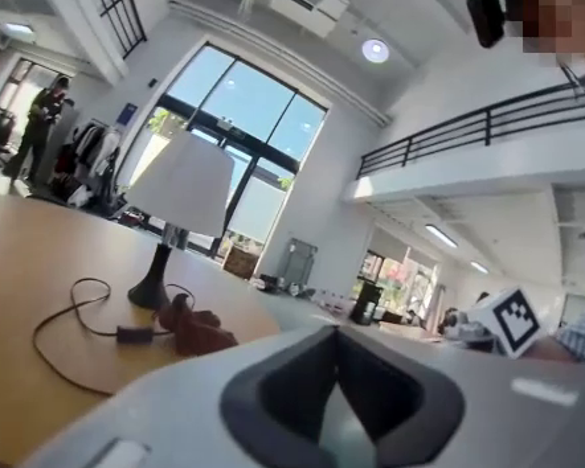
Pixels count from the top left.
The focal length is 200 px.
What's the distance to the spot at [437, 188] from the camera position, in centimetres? Around 206.9 cm
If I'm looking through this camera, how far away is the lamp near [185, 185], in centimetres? Around 31.7 cm
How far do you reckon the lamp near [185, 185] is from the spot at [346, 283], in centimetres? Around 450.8 cm
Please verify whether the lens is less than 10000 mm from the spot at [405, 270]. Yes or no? Yes
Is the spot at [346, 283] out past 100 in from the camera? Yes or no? Yes
